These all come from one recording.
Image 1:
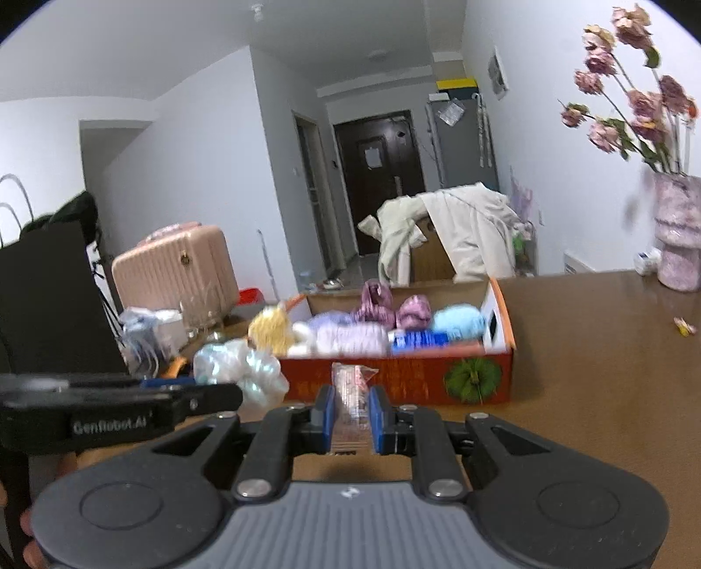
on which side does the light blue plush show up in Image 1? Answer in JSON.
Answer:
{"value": "right"}
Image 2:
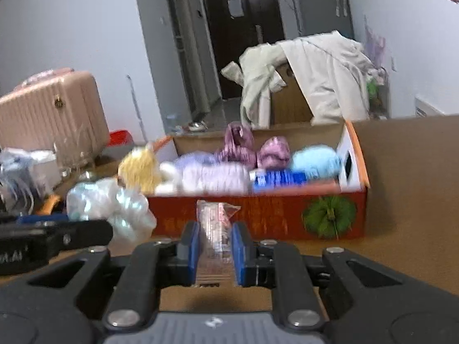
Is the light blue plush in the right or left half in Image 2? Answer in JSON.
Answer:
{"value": "right"}
